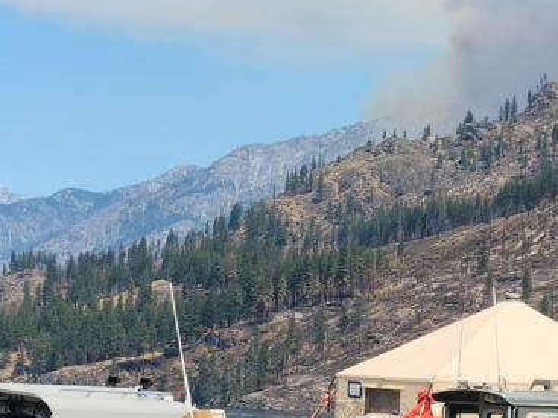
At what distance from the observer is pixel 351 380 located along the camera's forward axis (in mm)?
45978

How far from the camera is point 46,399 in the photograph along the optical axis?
27.1m

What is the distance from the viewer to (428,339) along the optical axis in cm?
4718

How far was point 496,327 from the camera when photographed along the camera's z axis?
45.7 meters

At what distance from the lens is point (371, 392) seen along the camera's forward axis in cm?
4564

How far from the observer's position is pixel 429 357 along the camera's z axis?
150 ft

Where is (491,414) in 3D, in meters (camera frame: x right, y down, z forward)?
(4.69, 4.53, 33.09)

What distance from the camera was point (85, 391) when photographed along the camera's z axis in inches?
1118

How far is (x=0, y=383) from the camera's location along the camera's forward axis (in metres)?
27.1

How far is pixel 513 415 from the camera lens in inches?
1285
